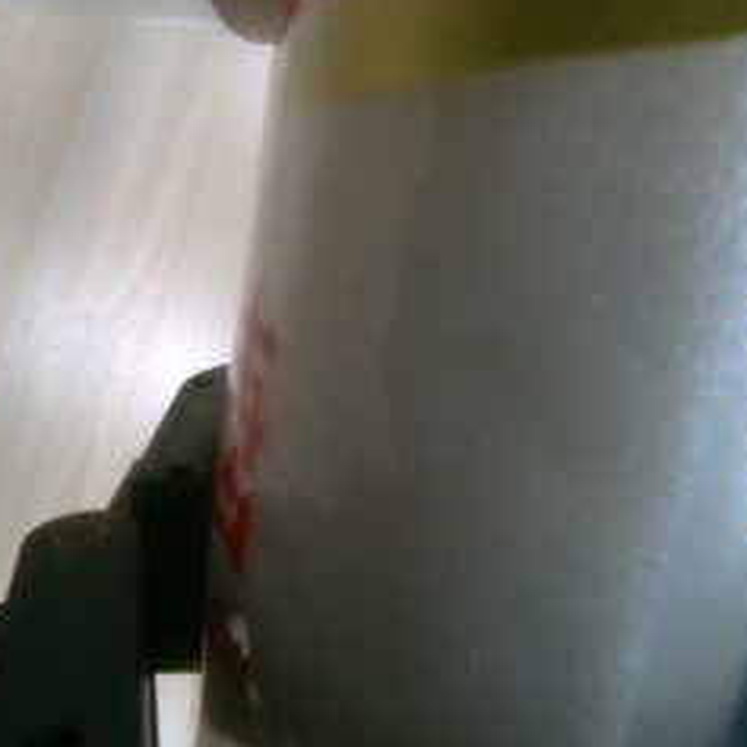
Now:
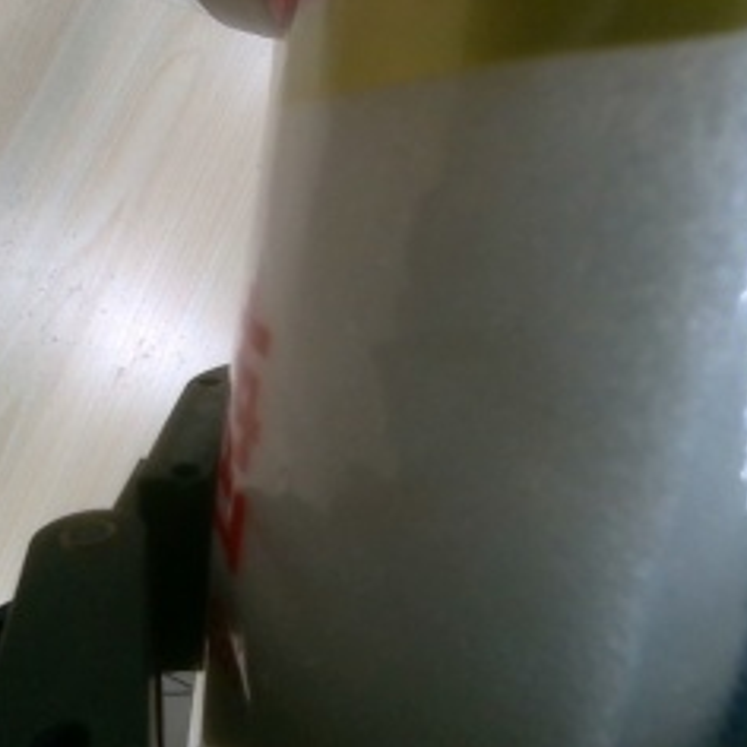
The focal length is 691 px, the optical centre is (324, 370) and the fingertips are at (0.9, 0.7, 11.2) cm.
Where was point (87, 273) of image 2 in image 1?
[139, 310]
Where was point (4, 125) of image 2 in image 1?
[48, 177]
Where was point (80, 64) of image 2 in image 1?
[110, 109]
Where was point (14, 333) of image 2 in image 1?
[80, 377]
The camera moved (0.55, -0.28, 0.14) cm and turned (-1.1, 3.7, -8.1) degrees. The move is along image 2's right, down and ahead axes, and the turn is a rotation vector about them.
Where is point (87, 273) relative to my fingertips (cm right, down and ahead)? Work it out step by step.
Same point in image 1: (139, 310)
Lens distortion: small
Corrected for the turn = (139, 310) rotated by (1.1, -3.7, 8.1) degrees = (102, 266)
Parallax in x = 102 − 87 = 15 px
Pixels from centre = 102 − 324 = -222 px
Depth = (focal length × move right − pixels from centre × move ahead) ÷ parallax = (691 × 0.55 − (-222) × 0.14) ÷ 15 = (380.05 − (-31.08)) ÷ 15 = 411.13 ÷ 15 = 27.4 cm
Right of the camera = (x − centre x) × depth ÷ focal length = (87 − 324) × 27.4 ÷ 691 = -9.4 cm
Down from the camera = (y − centre y) × depth ÷ focal length = (273 − 370) × 27.4 ÷ 691 = -3.8 cm
Offset = (right, down, depth) − fingertips = (-9.4, -3.8, 27.4) − (0.9, 0.7, 11.2) = (-10.3, -4.5, 16.2) cm
Would the fingertips close on that exact spot? no
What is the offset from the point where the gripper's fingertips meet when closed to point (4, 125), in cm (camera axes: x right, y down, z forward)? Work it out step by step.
Same point in image 1: (48, 177)
Lens distortion: small
Corrected for the turn = (48, 177) rotated by (1.1, -3.7, 8.1) degrees = (25, 116)
Parallax in x = 25 − 4 = 21 px
Pixels from centre = 25 − 324 = -299 px
Depth = (focal length × move right − pixels from centre × move ahead) ÷ parallax = (691 × 0.55 − (-299) × 0.14) ÷ 21 = (380.05 − (-41.86)) ÷ 21 = 421.91 ÷ 21 = 20.1 cm
Right of the camera = (x − centre x) × depth ÷ focal length = (4 − 324) × 20.1 ÷ 691 = -9.3 cm
Down from the camera = (y − centre y) × depth ÷ focal length = (125 − 370) × 20.1 ÷ 691 = -7.1 cm
Offset = (right, down, depth) − fingertips = (-9.3, -7.1, 20.1) − (0.9, 0.7, 11.2) = (-10.2, -7.8, 8.9) cm
Would the fingertips close on that exact spot? no
